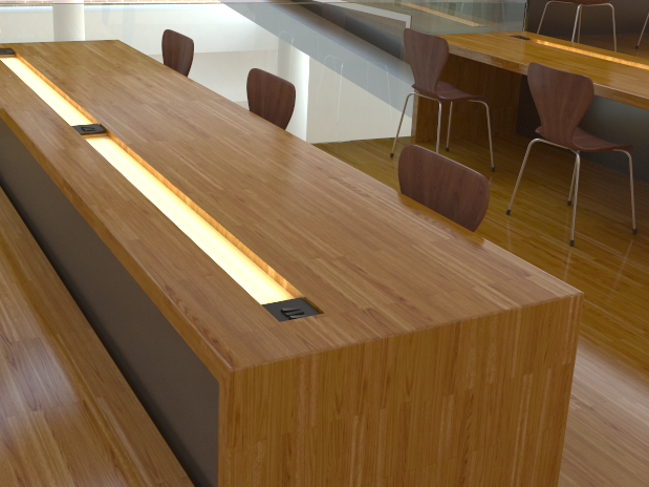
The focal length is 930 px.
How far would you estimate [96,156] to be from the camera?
8.45 ft

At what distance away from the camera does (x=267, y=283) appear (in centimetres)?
188

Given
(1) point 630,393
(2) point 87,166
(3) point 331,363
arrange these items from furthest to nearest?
(1) point 630,393 > (2) point 87,166 > (3) point 331,363

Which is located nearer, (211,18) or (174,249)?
(174,249)

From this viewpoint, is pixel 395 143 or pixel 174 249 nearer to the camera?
pixel 174 249

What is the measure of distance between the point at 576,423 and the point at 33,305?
1.47 meters

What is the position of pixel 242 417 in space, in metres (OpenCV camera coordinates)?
(-0.13, 0.28, 1.55)

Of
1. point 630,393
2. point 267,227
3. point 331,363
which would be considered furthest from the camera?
point 630,393

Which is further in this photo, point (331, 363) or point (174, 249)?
point (174, 249)

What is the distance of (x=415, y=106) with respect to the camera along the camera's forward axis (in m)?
5.16

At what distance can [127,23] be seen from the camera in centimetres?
446

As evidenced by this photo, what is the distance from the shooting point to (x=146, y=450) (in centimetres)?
183

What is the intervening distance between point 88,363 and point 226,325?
0.62m

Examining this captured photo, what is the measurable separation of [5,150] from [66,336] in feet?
3.86

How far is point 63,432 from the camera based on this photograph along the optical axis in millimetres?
1875

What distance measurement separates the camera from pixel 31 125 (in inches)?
113

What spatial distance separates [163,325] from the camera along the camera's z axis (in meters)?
1.83

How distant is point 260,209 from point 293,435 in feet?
2.45

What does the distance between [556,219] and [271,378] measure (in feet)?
9.20

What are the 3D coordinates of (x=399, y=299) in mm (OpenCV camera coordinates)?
(144, 106, 1780)

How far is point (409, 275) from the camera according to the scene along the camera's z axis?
6.20ft

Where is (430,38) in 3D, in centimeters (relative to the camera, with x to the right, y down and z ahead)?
(51, -99, 445)

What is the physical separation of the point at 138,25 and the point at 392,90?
148 centimetres
